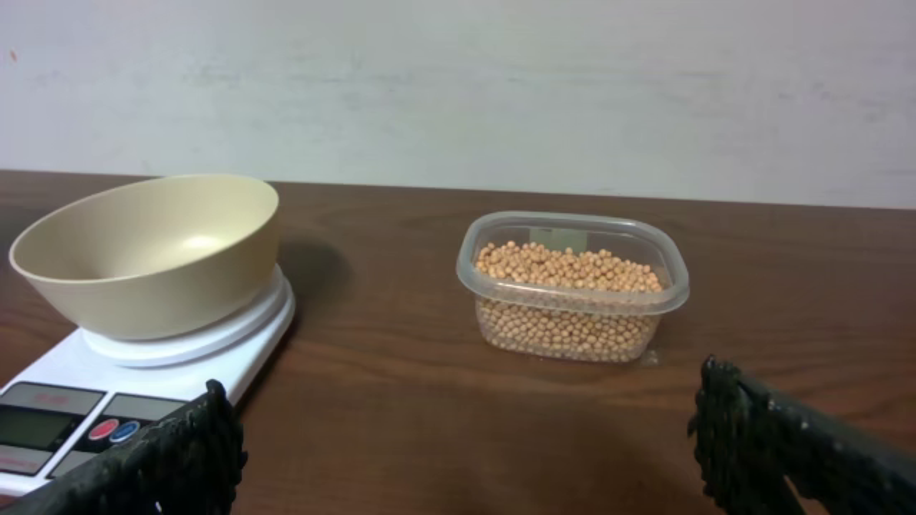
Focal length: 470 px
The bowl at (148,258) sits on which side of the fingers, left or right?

Left

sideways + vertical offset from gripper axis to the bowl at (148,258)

Left by 0.259 metres, down by 0.093 metres

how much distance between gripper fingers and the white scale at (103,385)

About 0.313 metres

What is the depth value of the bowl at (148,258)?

About 0.388 metres

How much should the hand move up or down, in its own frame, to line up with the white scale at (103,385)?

Down by 0.132 metres

